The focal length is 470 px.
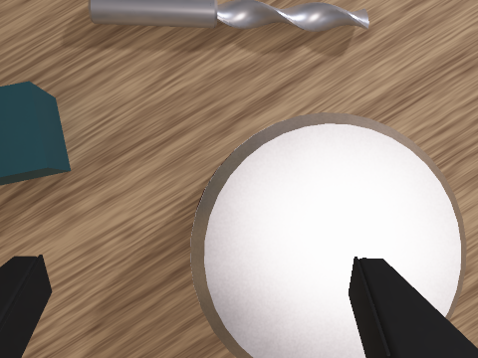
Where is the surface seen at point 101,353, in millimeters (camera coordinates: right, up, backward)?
(-49, -62, -168)

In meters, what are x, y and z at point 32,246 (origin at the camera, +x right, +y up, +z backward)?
(-0.073, -0.024, -0.167)

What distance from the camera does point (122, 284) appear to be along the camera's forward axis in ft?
0.56

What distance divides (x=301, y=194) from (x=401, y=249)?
0.03 metres

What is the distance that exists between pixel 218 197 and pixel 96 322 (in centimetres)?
7.0

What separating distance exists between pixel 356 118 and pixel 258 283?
5.7 cm

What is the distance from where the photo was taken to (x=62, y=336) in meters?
0.17

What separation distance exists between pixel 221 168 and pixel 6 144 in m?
0.07

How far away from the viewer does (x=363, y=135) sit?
0.466 ft

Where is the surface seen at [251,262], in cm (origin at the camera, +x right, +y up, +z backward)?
(0.4, -2.4, -13.8)

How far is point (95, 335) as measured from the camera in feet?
0.55

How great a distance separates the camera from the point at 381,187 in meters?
0.14

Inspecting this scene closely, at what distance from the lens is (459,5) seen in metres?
0.18

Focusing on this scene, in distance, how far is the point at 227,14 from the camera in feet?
0.55

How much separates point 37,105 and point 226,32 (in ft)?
0.24

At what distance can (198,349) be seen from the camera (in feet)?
0.56

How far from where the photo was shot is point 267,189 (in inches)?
5.48
